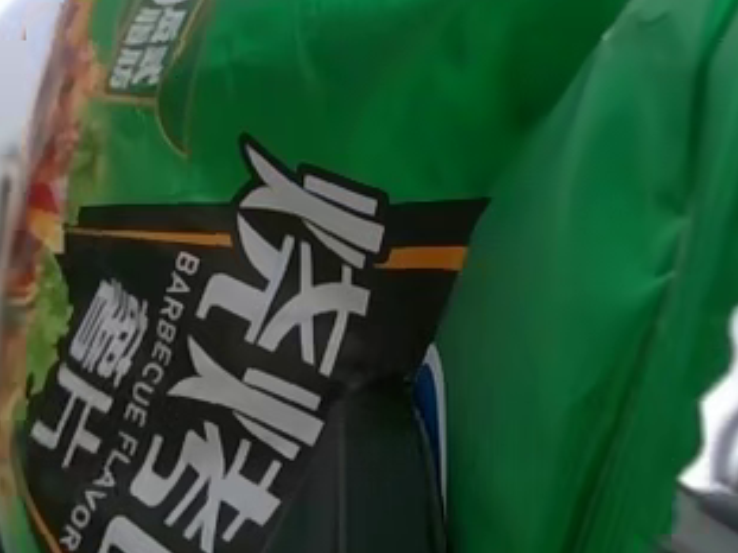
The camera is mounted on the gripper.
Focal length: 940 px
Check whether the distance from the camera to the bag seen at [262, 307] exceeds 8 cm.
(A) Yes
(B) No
(A) Yes
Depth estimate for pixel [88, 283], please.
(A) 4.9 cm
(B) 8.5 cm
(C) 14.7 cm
(C) 14.7 cm
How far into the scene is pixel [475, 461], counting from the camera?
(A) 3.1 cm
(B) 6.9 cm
(B) 6.9 cm
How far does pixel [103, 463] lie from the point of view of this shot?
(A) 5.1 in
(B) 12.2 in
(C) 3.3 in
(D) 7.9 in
(A) 5.1 in
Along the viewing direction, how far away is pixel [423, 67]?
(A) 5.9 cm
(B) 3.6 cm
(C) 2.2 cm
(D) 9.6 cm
(D) 9.6 cm
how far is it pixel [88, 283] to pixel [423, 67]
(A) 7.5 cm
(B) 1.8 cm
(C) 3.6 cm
(A) 7.5 cm
